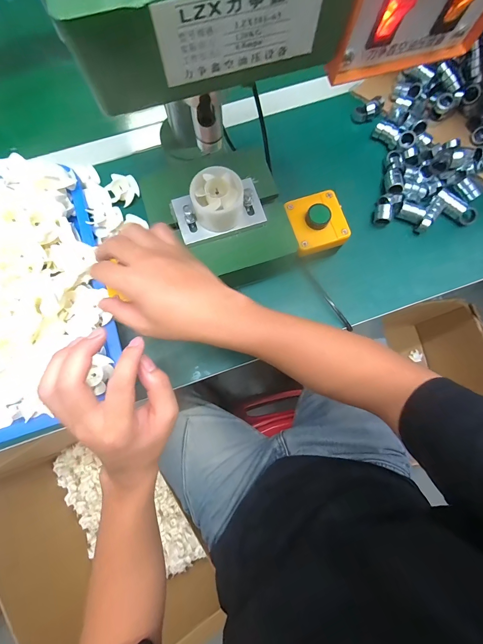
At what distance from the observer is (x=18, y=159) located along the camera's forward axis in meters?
0.373

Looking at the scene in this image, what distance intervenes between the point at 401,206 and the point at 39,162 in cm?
49.1

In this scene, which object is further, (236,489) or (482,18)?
(236,489)

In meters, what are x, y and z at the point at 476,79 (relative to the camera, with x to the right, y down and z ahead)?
(0.335, -0.346, 0.413)

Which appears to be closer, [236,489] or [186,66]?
[186,66]

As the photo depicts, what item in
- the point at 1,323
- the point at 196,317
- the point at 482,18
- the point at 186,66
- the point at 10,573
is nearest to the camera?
the point at 186,66

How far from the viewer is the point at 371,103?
1.416 feet

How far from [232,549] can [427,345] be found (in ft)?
3.047

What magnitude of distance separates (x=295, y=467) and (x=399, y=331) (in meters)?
0.833

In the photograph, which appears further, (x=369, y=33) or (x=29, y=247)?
(x=29, y=247)

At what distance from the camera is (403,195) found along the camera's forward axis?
1.319 feet

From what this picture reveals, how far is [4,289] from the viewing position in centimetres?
32.9

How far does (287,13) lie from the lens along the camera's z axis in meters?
0.119

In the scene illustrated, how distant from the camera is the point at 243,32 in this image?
121 millimetres

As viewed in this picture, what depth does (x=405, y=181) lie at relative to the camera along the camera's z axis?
40.7 centimetres

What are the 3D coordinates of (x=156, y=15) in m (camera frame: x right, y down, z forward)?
(-0.031, -0.113, 0.107)

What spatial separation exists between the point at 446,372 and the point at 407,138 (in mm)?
856

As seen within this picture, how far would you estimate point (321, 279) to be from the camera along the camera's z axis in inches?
16.33

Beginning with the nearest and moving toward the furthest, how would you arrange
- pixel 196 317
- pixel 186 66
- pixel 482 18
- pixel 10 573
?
pixel 186 66 < pixel 482 18 < pixel 196 317 < pixel 10 573

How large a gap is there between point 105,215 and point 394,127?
42.3 cm

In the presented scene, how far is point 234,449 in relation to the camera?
52.0cm

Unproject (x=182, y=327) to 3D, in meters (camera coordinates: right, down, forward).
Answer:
(-0.053, 0.005, 0.259)

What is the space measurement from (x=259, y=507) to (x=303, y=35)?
51.8cm
